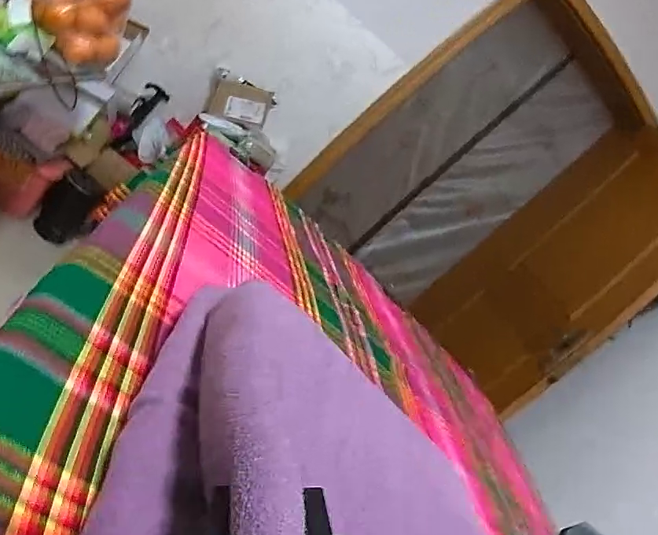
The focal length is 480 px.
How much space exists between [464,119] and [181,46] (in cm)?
120.7

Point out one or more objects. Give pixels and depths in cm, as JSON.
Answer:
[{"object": "plaid bed cover", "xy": [10, 386], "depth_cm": 13.0}, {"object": "purple garment", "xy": [277, 418], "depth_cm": 13.6}]

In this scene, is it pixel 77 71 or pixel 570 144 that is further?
pixel 570 144

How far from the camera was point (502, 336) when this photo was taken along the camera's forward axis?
1586 millimetres

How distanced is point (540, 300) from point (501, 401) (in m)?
0.43

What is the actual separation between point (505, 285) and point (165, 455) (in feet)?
6.00

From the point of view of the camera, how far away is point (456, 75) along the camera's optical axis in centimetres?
197.5

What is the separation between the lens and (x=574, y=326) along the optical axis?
1341 mm

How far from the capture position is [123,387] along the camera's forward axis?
174mm

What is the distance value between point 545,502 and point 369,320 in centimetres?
109.7

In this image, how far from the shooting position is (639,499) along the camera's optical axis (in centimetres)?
100.5

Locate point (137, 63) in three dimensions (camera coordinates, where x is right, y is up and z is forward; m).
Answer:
(-0.670, 0.793, 1.596)

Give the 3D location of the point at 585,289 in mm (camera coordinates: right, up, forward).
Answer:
(832, -32, 1423)

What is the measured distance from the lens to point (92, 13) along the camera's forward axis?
0.88 m

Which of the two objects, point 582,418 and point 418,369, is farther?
point 582,418

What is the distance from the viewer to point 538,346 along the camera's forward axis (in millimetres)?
1404

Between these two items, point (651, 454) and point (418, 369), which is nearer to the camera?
point (418, 369)

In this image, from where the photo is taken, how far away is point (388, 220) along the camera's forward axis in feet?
7.26
